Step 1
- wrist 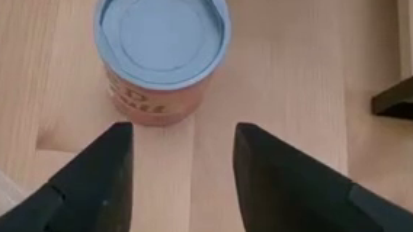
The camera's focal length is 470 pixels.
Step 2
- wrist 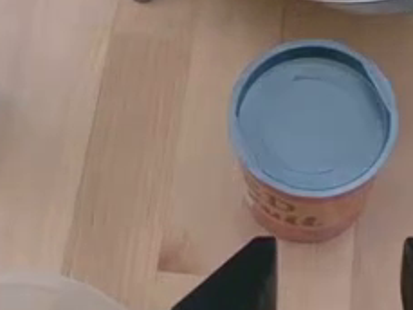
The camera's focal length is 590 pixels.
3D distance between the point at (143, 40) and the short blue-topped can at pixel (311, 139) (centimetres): 15.1
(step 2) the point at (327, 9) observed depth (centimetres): 32.9
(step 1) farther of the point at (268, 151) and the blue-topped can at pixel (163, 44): blue-topped can at pixel (163, 44)
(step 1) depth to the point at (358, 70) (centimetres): 31.5
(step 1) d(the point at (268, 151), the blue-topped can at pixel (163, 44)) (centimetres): 13.5
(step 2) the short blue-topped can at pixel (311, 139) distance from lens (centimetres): 21.8
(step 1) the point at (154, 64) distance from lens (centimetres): 21.4
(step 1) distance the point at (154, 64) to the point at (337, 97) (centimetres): 14.2
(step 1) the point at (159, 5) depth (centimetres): 22.3
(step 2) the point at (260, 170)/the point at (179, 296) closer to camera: point at (260, 170)
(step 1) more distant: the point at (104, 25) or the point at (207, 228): point at (207, 228)
